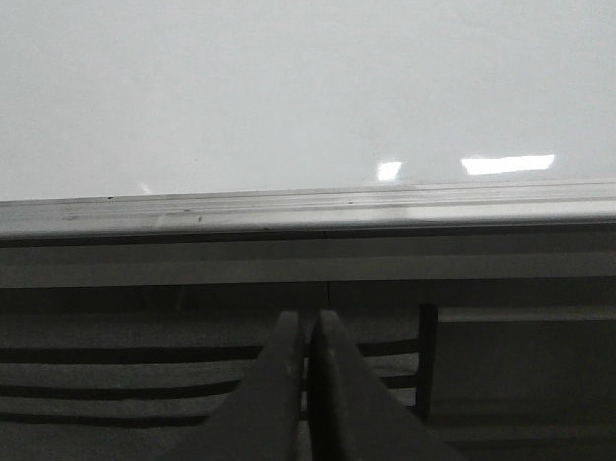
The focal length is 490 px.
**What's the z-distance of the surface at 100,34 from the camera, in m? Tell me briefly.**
Relative to the camera, the surface at 100,34 sits at a depth of 0.258m.

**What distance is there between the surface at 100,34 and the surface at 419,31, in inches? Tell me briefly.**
Going straight from the surface at 100,34 to the surface at 419,31 covers 6.6in.

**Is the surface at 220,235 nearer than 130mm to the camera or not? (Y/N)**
N.

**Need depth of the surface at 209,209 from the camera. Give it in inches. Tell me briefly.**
In camera coordinates, the surface at 209,209 has a depth of 10.1in.

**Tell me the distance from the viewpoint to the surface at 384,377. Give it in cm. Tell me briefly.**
The distance from the camera to the surface at 384,377 is 37.6cm.

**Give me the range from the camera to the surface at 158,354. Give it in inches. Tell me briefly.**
In this image, the depth of the surface at 158,354 is roughly 14.7in.

